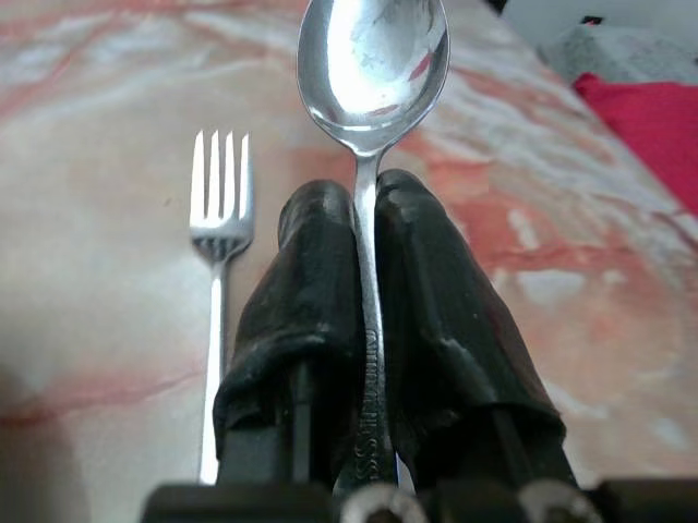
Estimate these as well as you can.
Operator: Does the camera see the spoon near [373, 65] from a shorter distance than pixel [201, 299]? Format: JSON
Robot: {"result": true}
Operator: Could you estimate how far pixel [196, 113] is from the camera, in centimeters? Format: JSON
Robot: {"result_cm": 21.4}
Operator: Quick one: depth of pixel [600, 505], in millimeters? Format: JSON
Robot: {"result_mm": 62}
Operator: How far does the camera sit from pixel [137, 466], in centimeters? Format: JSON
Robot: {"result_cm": 11.7}
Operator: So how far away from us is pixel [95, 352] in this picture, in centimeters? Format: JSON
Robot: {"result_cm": 13.3}
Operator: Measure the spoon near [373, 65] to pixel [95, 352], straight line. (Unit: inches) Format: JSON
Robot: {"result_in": 4.6}
